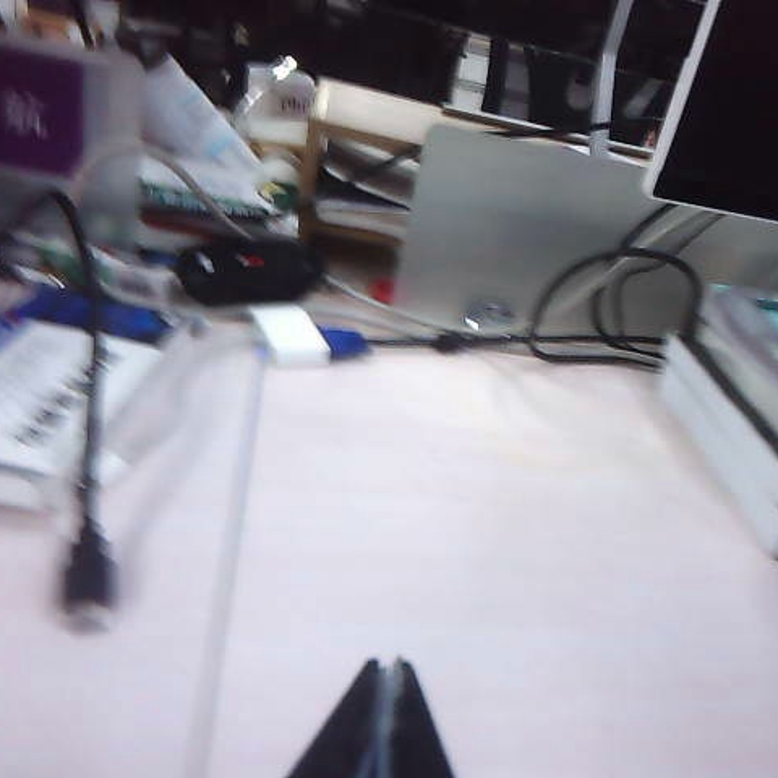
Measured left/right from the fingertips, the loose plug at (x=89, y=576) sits 14.3 centimeters left.
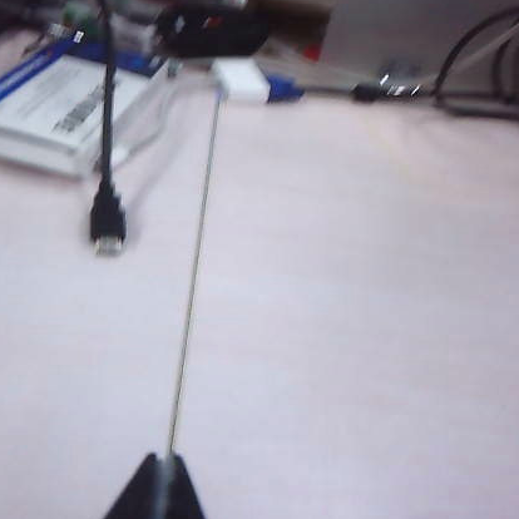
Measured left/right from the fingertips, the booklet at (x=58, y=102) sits 10.8 centimeters left.
